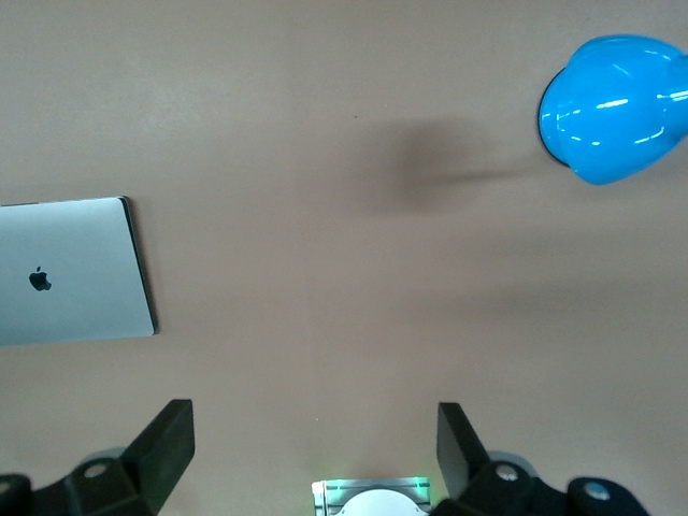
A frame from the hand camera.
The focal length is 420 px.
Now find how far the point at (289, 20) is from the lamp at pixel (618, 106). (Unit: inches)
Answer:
15.7
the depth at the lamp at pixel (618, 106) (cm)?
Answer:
30.4
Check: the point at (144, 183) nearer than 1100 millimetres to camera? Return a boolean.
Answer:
True
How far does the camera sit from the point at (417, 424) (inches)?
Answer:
26.3
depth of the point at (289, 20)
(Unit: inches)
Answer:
20.7
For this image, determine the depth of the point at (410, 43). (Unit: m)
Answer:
0.529
